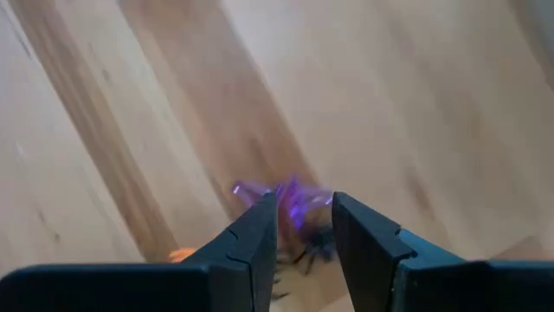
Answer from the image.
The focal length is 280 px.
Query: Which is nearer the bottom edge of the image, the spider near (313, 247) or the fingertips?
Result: The spider near (313, 247)
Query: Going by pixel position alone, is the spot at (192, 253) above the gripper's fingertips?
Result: No
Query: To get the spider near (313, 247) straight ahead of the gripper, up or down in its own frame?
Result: down
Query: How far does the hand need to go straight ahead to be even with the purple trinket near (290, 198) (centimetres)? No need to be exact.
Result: 2
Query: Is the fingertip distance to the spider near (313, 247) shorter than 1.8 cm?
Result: No
